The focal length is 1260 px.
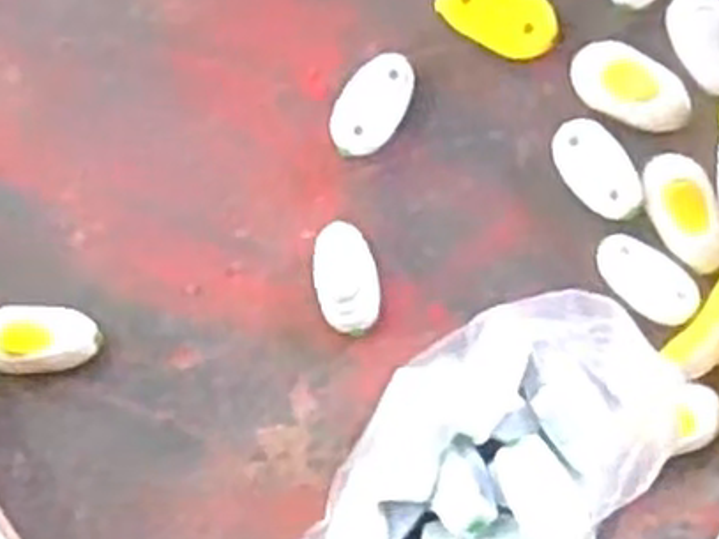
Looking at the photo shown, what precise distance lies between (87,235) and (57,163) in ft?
0.133

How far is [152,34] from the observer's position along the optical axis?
0.676 metres

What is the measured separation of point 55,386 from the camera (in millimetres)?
670

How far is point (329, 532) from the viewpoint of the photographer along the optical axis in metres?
0.586

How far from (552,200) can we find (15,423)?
0.300 metres

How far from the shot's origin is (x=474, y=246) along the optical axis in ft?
2.081

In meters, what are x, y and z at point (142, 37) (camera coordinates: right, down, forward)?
(-0.111, -0.118, 0.677)

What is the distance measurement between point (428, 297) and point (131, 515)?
0.627ft

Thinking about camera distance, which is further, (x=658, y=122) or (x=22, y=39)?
(x=22, y=39)

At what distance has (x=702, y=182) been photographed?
59.5 cm

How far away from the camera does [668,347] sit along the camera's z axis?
59.3 centimetres

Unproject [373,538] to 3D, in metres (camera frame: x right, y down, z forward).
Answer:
(0.007, 0.127, 0.594)

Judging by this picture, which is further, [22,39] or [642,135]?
[22,39]

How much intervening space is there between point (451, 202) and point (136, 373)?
184 millimetres

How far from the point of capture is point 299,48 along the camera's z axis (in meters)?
0.663

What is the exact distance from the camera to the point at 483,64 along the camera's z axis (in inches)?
25.01

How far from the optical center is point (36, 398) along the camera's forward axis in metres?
0.671

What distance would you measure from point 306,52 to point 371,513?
0.781 ft

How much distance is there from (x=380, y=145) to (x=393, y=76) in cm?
3.4

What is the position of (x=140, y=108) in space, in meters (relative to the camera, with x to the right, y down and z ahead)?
(-0.112, -0.082, 0.674)
